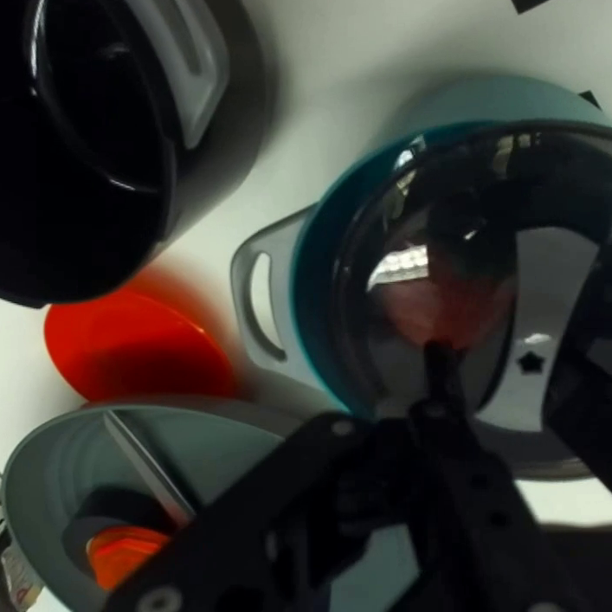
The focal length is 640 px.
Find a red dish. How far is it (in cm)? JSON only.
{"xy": [140, 352], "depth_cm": 30.6}
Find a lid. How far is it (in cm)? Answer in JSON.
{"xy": [555, 274], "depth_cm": 16.0}
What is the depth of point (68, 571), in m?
0.38
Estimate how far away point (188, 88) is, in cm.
16.3
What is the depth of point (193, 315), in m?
0.30
